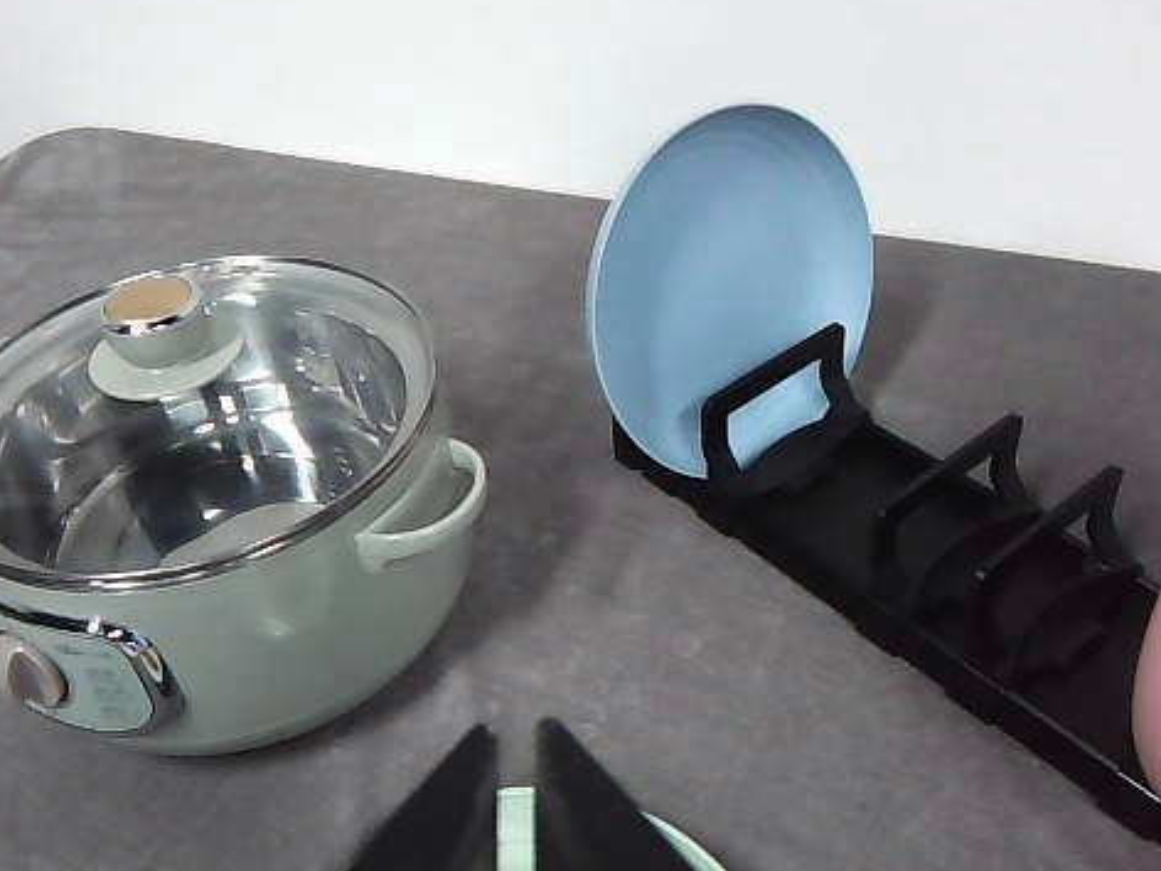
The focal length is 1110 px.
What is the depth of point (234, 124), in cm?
102.9
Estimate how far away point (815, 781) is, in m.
0.50
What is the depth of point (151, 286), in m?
0.50
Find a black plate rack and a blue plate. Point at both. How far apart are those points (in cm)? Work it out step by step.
Black plate rack: pixel (849, 535), depth ~ 59.5 cm
Blue plate: pixel (734, 249), depth ~ 61.7 cm
Gap in the image plane ~ 16.8 cm
Depth gap = 61.7 - 59.5 = 2.2 cm
Straight-line distance = sqrt(gap in the image plane**2 + depth gap**2) = sqrt(16.8**2 + 2.2**2) = 16.9 cm
